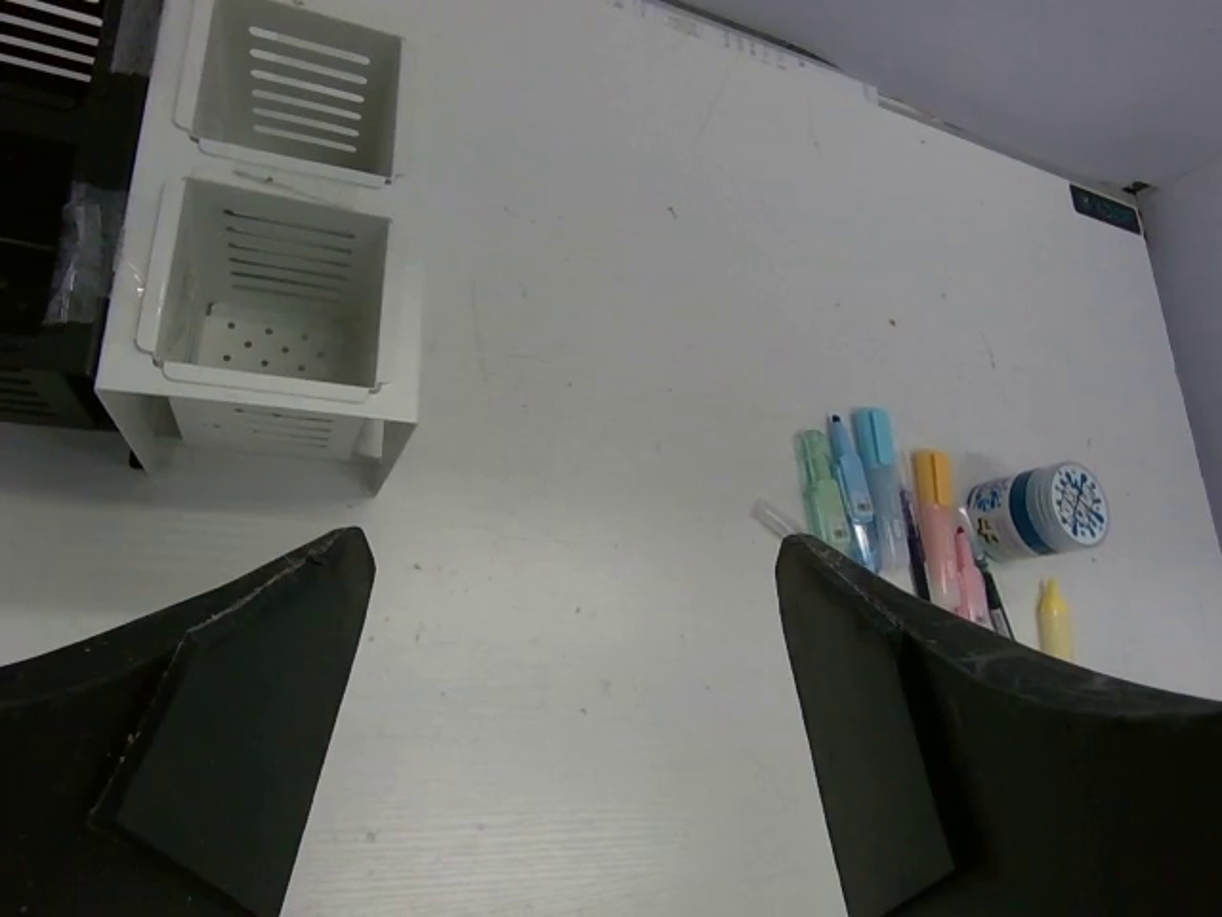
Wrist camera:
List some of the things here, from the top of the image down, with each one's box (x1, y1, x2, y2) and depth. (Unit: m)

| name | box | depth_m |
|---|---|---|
| white plastic basket | [176, 0, 409, 187] | 0.349 |
| black plastic crate | [0, 0, 160, 428] | 0.276 |
| white plastic basket | [137, 178, 397, 458] | 0.385 |
| blue pen | [853, 409, 909, 571] | 0.544 |
| blue pen | [829, 415, 878, 571] | 0.519 |
| green highlighter | [794, 430, 852, 556] | 0.508 |
| orange highlighter | [913, 451, 960, 613] | 0.549 |
| white cylindrical container | [968, 462, 1109, 560] | 0.520 |
| pink pen | [955, 527, 991, 627] | 0.541 |

